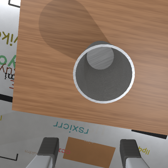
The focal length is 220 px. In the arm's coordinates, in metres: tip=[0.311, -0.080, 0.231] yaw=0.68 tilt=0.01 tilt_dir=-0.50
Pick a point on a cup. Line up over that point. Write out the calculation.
Cup: at (103, 72)
Going straight down, the gripper lands at: (90, 55)
Offset right in the image ≈ 0.022 m
Offset up in the image ≈ -0.027 m
Image right, in the arm's axes = (cos(yaw), sin(yaw)) = (cos(0.68), sin(0.68)) = (0.778, 0.629)
Image up, in the arm's axes = (-sin(yaw), cos(yaw)) = (-0.629, 0.778)
Move = offset right × image right + offset up × image up = 0.022 × (0.778, 0.629) + (-0.027) × (-0.629, 0.778) = (0.034, -0.007) m
Goal = tip + move = (0.311, -0.080) + (0.034, -0.007) = (0.345, -0.087) m
Distance to move = √(0.034² + (-0.007)²) = 0.035 m
Lined up before moving (within 0.02 m)? 0.035 ≥ 0.02, so no
